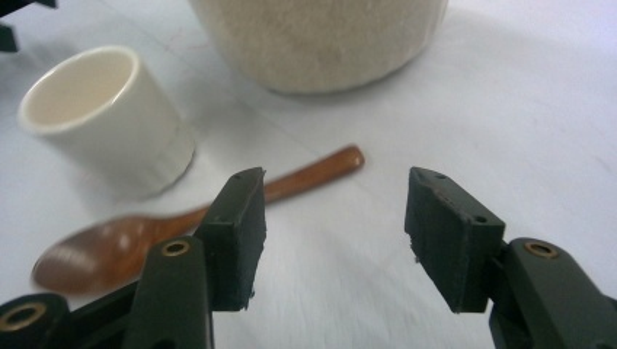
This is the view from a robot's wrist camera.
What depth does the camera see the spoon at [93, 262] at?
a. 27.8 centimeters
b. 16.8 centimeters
b
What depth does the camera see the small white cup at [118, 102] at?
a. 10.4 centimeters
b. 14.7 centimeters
b
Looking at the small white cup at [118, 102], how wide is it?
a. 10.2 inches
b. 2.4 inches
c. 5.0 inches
b
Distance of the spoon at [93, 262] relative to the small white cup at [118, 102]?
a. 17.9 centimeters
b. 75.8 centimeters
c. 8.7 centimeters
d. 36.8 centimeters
c
